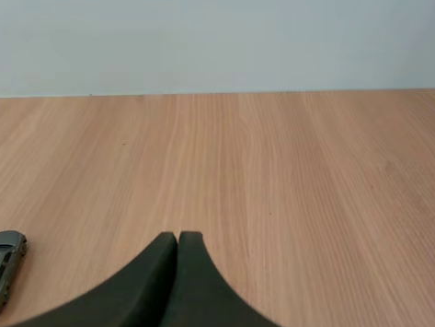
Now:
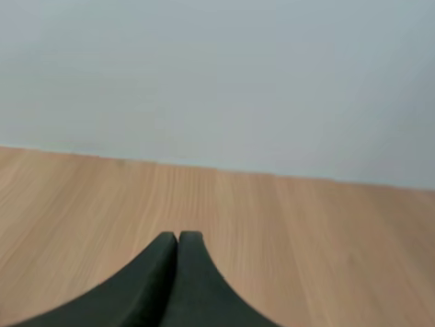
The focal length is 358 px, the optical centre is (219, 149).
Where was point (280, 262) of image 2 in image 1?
[313, 175]
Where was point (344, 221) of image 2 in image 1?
[379, 129]
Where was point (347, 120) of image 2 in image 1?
[375, 19]
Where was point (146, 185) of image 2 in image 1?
[169, 117]
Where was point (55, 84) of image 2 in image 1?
[60, 23]
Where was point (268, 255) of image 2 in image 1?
[300, 170]
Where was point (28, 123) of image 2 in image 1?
[41, 70]
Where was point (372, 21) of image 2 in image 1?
out of view
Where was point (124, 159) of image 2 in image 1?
[143, 95]
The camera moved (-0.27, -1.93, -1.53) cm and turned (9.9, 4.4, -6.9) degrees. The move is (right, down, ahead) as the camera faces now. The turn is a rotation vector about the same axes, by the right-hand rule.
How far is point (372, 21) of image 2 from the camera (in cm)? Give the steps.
Match in image 1: out of view, so can't triangulate
Depth by eye: about 42.2 cm
